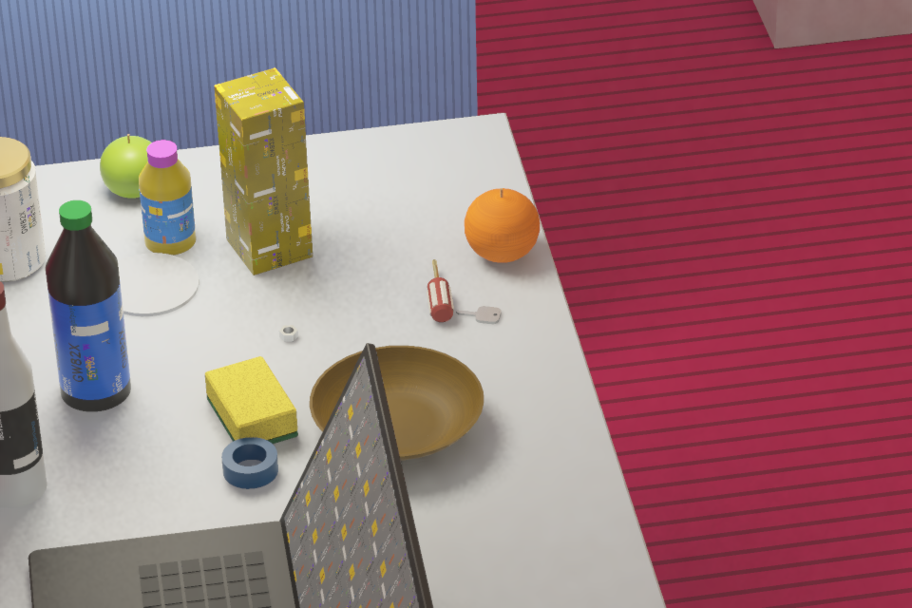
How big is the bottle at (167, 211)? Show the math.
Physical span ≈ 12.0 cm
Endpoints: (161, 140), (171, 254)
Apparent span = √((171 − 161)² + (254 − 140)²) = 114 px
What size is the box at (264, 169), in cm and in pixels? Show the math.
Physical span ≈ 20.3 cm
Endpoints: (257, 73), (272, 269)
Apparent span = √((272 − 257)² + (269 − 73)²) = 197 px
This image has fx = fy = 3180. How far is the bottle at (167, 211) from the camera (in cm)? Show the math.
Depth = focal length × physical span ÷ apparent span = 3180 × 12.0 ÷ 114 = 334.7 cm
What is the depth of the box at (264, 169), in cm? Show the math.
Depth = focal length × physical span ÷ apparent span = 3180 × 20.3 ÷ 197 = 327.7 cm
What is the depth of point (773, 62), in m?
4.598
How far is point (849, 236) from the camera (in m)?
4.263
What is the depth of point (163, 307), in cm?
315.1
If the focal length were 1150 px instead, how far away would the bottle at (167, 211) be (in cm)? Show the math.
Depth = focal length × physical span ÷ apparent span = 1150 × 12.0 ÷ 114 = 121.1 cm
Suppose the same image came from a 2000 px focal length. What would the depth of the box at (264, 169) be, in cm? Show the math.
Depth = focal length × physical span ÷ apparent span = 2000 × 20.3 ÷ 197 = 206.1 cm
